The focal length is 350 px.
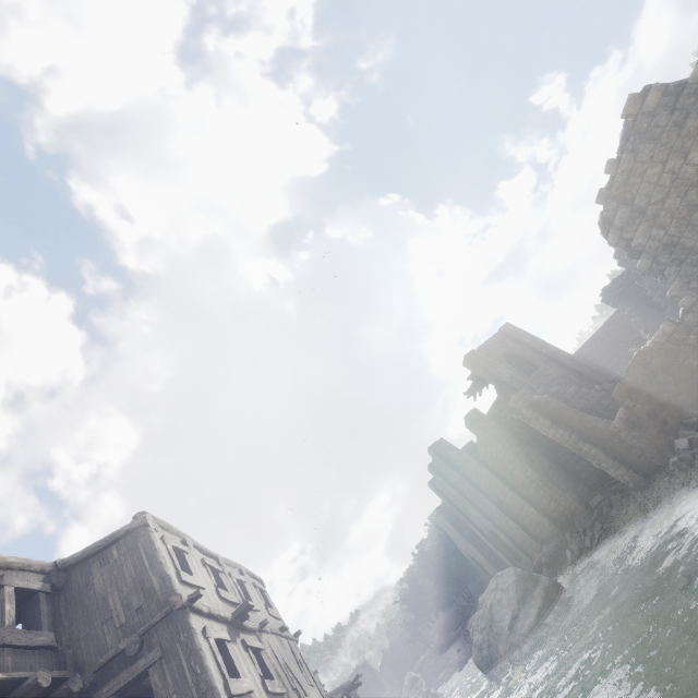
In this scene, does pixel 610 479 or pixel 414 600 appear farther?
pixel 414 600

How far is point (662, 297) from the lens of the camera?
21172 mm

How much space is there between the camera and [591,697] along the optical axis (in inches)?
400

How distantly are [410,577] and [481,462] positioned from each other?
60.6 meters

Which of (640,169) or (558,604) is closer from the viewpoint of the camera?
(640,169)

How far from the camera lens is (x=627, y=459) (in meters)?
17.6

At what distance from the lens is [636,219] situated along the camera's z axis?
12133mm

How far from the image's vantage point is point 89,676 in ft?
23.1

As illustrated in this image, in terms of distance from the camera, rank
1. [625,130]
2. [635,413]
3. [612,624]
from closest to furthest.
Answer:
1. [625,130]
2. [612,624]
3. [635,413]

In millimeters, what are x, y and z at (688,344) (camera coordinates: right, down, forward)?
(12427, -180, 12766)

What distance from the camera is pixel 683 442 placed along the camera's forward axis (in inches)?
548

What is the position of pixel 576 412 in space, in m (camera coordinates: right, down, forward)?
(12.35, 3.46, 18.95)

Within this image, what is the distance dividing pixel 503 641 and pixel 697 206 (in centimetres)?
2287

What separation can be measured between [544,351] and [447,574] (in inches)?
1800

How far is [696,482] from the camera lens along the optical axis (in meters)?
12.6

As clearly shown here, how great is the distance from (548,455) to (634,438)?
7648 mm

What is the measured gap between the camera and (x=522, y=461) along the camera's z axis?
77.0 ft

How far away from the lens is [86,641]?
765 cm

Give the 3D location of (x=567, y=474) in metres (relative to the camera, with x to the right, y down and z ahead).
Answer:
(14.07, 8.10, 22.45)

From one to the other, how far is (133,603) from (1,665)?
2.16 meters

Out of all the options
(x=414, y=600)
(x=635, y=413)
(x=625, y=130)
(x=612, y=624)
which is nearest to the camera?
(x=625, y=130)

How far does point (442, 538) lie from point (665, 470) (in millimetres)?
41189

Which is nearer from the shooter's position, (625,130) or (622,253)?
(625,130)
